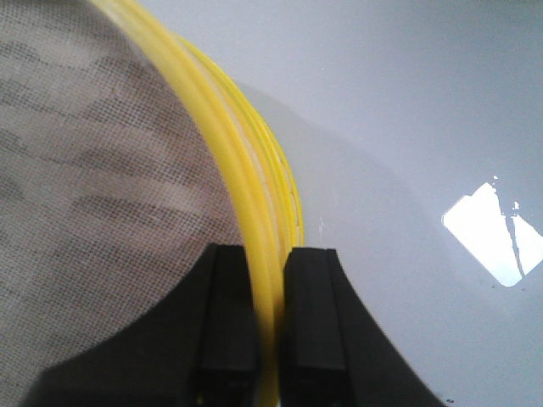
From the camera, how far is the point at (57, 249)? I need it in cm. I'd say 15.2 cm.
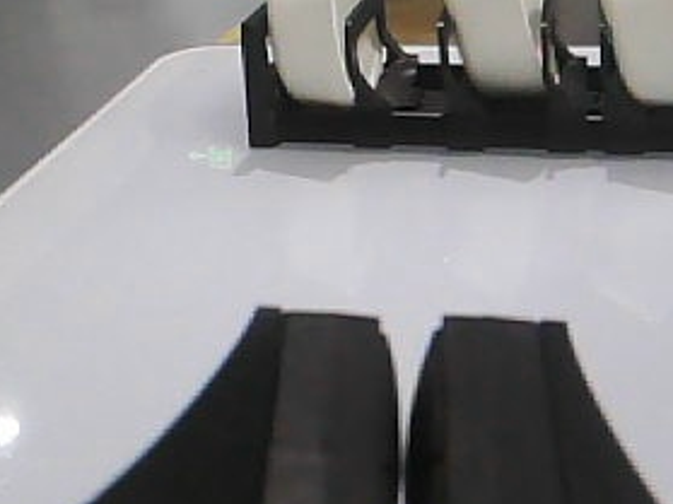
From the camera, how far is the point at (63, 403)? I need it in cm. I'd say 49.6 cm.
